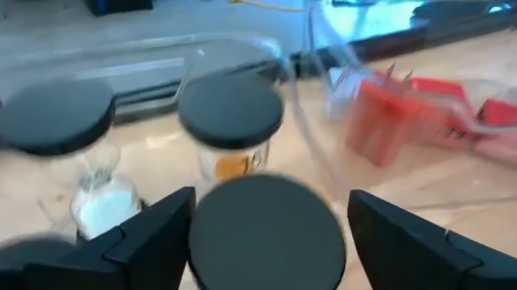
<question>What's the sideways correction so the jaws line up with the black-capped timer near column 260, row 244? I need it in millimetres. Number only. Positive means right.</question>
<answer>-5</answer>
<question>Report the depth value at the black-capped timer near column 260, row 244. I need it in millimetres. Number only.</question>
<answer>89</answer>
